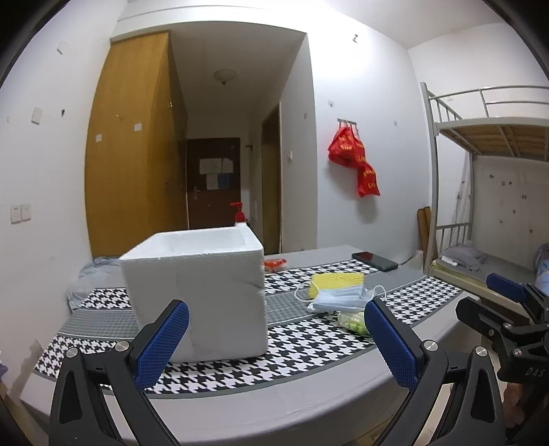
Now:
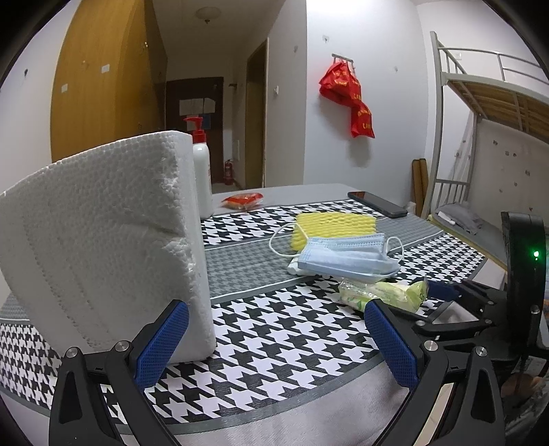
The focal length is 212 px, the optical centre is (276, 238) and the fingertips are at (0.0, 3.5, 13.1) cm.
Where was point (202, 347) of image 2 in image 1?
[262, 348]
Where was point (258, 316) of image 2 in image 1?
[290, 333]
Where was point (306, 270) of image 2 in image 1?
[318, 309]
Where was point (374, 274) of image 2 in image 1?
[357, 307]
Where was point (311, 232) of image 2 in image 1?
[321, 286]
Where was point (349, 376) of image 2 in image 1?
[342, 360]
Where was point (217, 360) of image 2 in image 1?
[268, 354]
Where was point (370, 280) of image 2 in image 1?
[354, 311]
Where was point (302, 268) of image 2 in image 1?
[315, 308]
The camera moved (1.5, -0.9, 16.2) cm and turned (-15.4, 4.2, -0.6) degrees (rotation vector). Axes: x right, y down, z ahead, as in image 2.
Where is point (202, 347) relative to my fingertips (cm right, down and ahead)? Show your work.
Match in image 1: (262, 348)
Lens distortion: significant, but it mostly cancels in the depth
Corrected for the turn = (262, 348) rotated by (15.4, -4.2, 0.6) degrees = (247, 283)
Parallax in y = 283 − 347 = -64 px
Pixels from centre = 283 − 238 = 45 px
Depth = (focal length × move down − pixels from centre × move ahead) ÷ parallax = (212 × (-0.9) − 45 × 16.2) ÷ (-64) = (-190.8 − 729) ÷ (-64) = -919.8 ÷ (-64) = 14.4 cm
Right of the camera ≈ -5.8 cm
Down from the camera ≈ 8.6 cm
From the fingertips = (right, down, depth) − fingertips = (-5.8, 8.6, 14.4) − (0.0, 3.5, 13.1) = (-5.8, 5.1, 1.3) cm
Between the fingers? no
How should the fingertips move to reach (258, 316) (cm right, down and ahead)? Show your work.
Match in image 1: (290, 333)
Lens distortion: too large to triangulate
Depth by eye ≈ 19.4 cm
Right of the camera ≈ -1.7 cm
Down from the camera ≈ 7.4 cm
From the fingertips = (right, down, depth) − fingertips = (-1.7, 7.4, 19.4) − (0.0, 3.5, 13.1) = (-1.7, 3.9, 6.3) cm
Between the fingers? no
